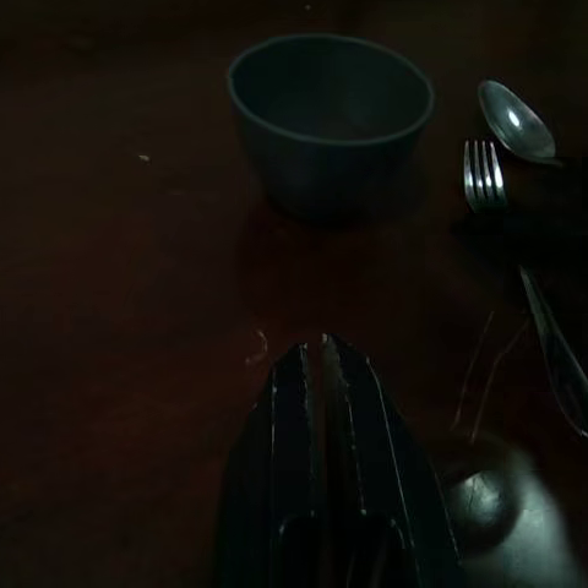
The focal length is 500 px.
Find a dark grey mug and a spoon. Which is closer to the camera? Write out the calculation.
Dark grey mug: at (332, 109), depth ≈ 29.1 cm
Spoon: at (520, 129), depth ≈ 33.9 cm
Comparison: 29.1 < 33.9
Closer to the camera: dark grey mug
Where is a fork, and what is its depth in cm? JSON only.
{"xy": [577, 398], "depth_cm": 22.4}
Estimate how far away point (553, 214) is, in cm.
30.1
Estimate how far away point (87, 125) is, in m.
0.329
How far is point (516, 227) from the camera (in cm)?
29.2
